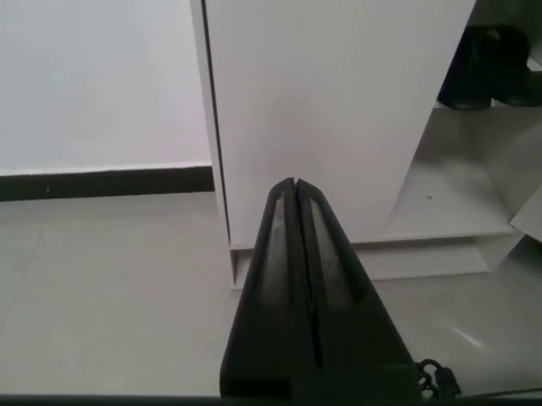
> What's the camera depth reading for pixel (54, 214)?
~72.2cm
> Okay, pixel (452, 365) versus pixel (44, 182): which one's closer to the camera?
Pixel (452, 365)
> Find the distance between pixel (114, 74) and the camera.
~57.8cm
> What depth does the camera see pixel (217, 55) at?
~31.4cm
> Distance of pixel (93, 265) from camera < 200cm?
Yes
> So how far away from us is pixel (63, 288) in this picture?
~62.5cm
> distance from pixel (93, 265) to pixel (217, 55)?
~49.6cm
